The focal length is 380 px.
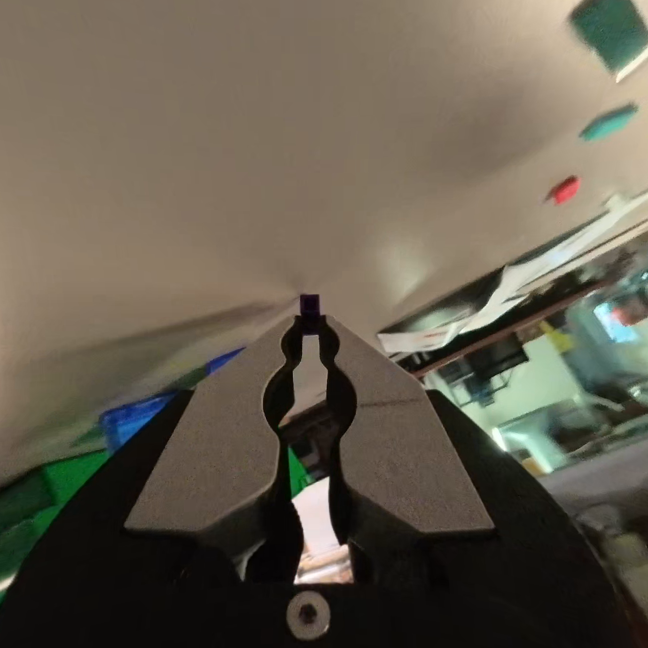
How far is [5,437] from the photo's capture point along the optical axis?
0.462ft

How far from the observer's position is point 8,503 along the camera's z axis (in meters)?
0.200

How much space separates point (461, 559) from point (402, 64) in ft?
0.280

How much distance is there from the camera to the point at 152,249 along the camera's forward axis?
0.084 metres

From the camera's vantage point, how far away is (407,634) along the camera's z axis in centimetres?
4.5

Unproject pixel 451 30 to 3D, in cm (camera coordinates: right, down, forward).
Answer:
(2.2, -5.1, 7.1)

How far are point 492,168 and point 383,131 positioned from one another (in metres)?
0.063

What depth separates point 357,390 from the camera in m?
0.095

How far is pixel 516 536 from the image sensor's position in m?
0.062

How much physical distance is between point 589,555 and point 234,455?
6.4 centimetres

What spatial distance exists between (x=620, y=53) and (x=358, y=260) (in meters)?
0.086

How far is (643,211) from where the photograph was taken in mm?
401

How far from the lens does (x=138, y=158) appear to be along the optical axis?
0.062 m

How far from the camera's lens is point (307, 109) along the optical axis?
7.1 cm

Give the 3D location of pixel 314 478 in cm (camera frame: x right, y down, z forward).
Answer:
(-6.6, 96.0, 226.1)

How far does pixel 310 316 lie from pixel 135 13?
0.105 meters

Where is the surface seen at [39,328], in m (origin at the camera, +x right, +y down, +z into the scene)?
(-0.069, 0.001, 0.089)
